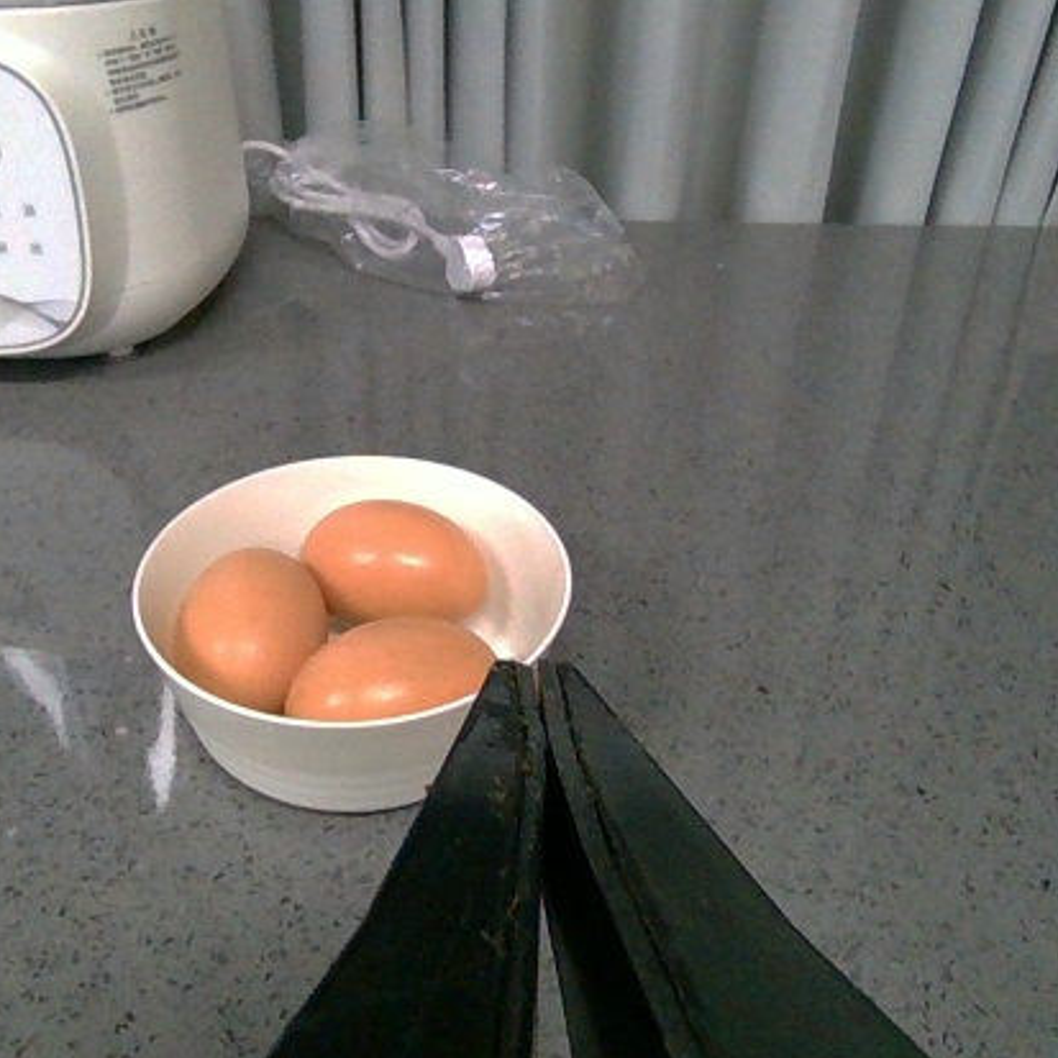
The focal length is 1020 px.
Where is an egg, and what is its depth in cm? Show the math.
Pixel: (390, 667)
Edge pixels: (297, 677), (493, 657)
Span in pixels = sqrt((493 - 297)**2 + (677 - 657)**2) = 197 px
Physical span ~ 5.1 cm
Depth = focal length * physical span / span in pixels = 1020 * 5.1 / 197 = 26.4 cm
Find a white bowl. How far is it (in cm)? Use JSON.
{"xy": [329, 767], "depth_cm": 24.5}
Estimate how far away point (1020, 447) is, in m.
0.43
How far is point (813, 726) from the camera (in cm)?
29.4
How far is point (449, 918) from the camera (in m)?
0.07
